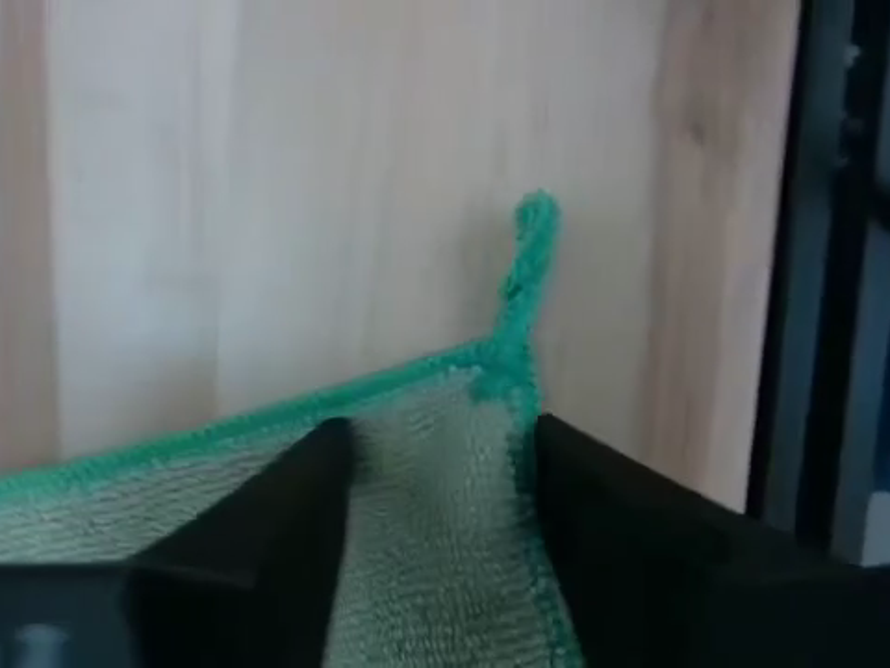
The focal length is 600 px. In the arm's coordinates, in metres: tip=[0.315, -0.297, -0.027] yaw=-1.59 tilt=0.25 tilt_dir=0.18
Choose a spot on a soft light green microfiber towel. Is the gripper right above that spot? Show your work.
Soft light green microfiber towel: pixel (451, 602)
Where the gripper would land: (435, 444)
Gap right in the picture: about 0.002 m
Gap up in the picture: about -0.026 m
Picture right, in the arm's axes = (cos(yaw), sin(yaw)) = (cos(-1.59), sin(-1.59)) = (-0.019, -1.000)
Picture up, in the arm's axes = (-sin(yaw), cos(yaw)) = (1.000, -0.019)
Move = gap right * picture right + gap up * picture up = 0.002 * (-0.019, -1.000) + (-0.026) * (1.000, -0.019) = (-0.026, -0.002) m
Goal = tip + move = (0.315, -0.297) + (-0.026, -0.002) = (0.289, -0.299) m
Distance to move = sqrt((-0.026)^2 + (-0.002)^2) = 0.026 m
Lined up (within 0.02 m)? 0.026 >= 0.02, so no
